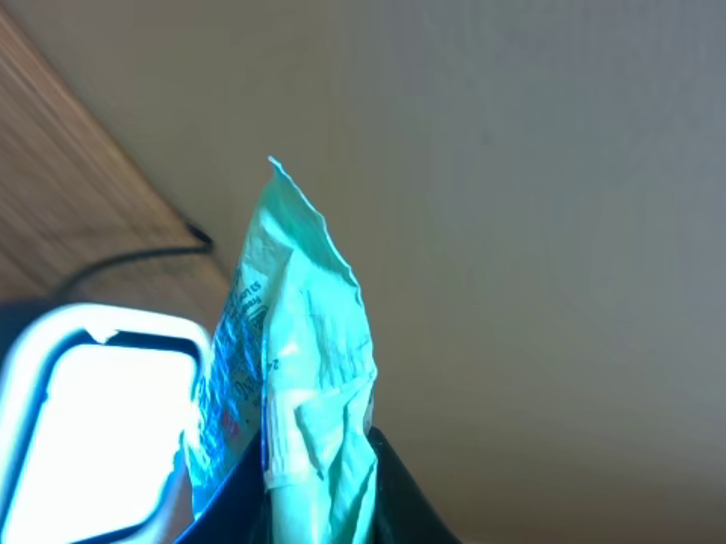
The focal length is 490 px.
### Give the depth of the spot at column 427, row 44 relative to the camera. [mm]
approx. 212 millimeters

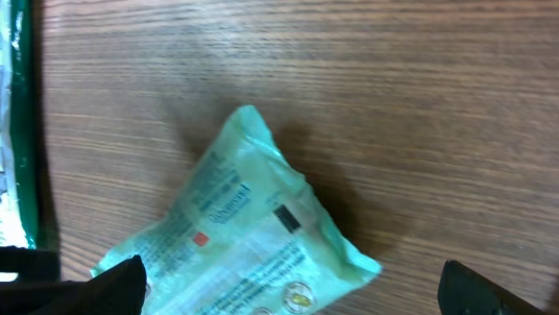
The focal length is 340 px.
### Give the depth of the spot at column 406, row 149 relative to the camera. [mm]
approx. 126 millimeters

